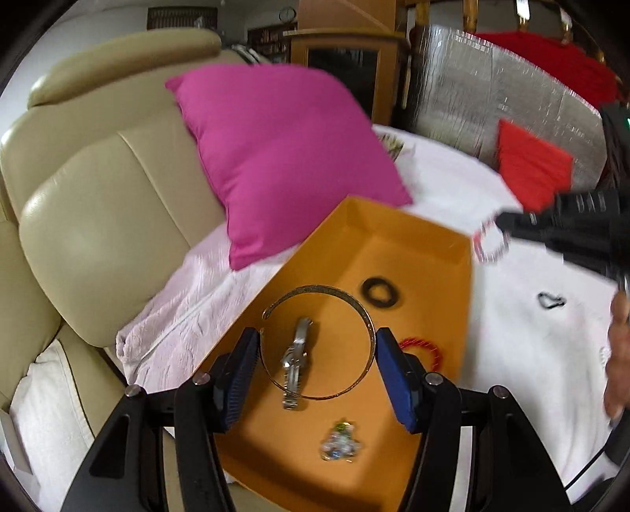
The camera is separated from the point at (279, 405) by 8 inches.
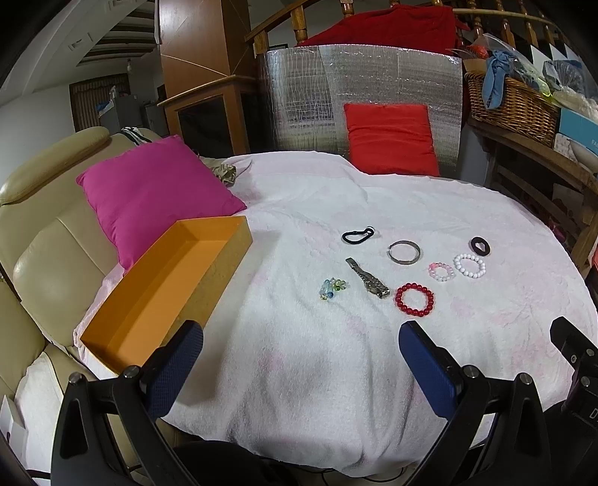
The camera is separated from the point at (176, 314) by 13 inches.
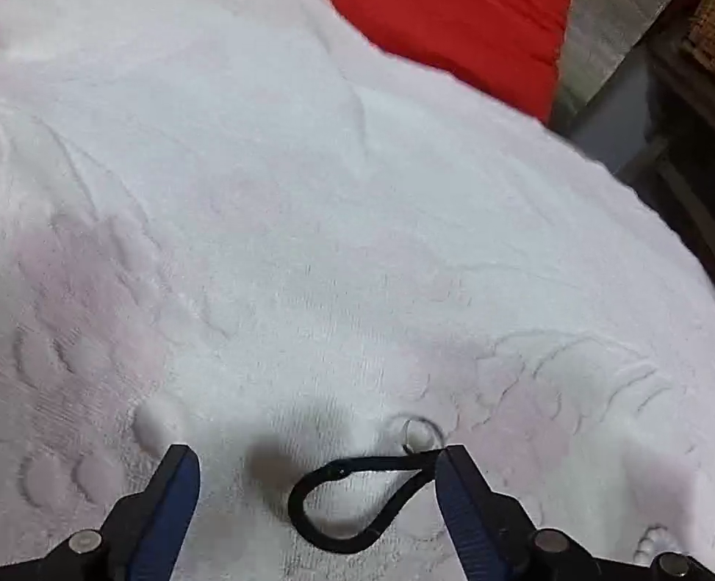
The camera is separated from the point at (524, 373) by 8 inches.
